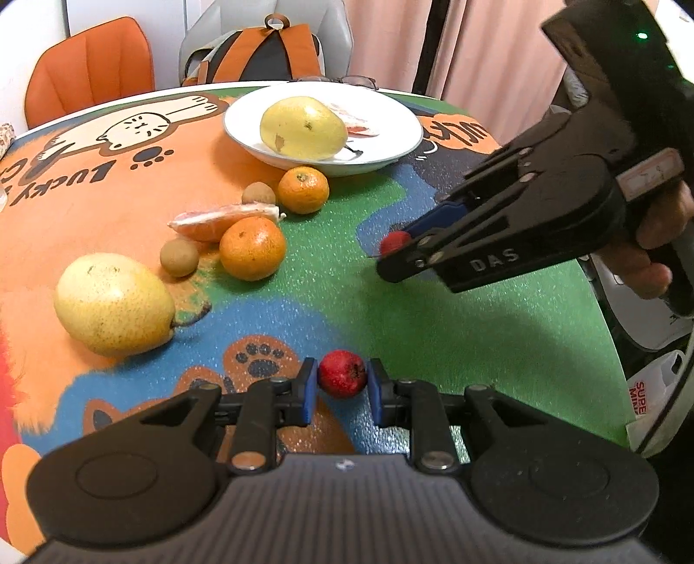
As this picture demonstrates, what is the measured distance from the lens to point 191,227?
0.198 meters

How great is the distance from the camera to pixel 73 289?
0.422 ft

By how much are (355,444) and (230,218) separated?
160 millimetres

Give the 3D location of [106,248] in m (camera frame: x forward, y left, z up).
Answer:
(0.217, 0.200, 0.034)

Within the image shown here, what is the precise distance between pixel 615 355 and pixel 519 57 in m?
1.763

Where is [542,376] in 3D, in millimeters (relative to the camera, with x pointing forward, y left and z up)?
(196, -145, -63)

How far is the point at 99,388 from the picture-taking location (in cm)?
15.5

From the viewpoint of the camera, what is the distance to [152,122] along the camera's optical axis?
34.7 cm

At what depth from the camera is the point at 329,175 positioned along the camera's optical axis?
266 millimetres

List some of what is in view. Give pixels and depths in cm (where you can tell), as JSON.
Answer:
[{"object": "backpack", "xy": [260, 57], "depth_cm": 59.2}, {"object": "plastic bag", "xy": [655, 386]}, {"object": "orange chair", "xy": [91, 74]}, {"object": "small red fruit", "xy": [343, 374], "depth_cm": 14.3}]

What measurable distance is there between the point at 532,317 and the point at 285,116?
0.867ft

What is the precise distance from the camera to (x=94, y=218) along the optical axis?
235 mm

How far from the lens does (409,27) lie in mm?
1123

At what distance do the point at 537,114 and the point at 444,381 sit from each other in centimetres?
206.9

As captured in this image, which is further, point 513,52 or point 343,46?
point 513,52

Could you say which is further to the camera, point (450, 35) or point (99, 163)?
point (450, 35)

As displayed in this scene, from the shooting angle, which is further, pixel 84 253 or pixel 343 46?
pixel 343 46

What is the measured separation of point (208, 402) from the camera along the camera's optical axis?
0.274 feet
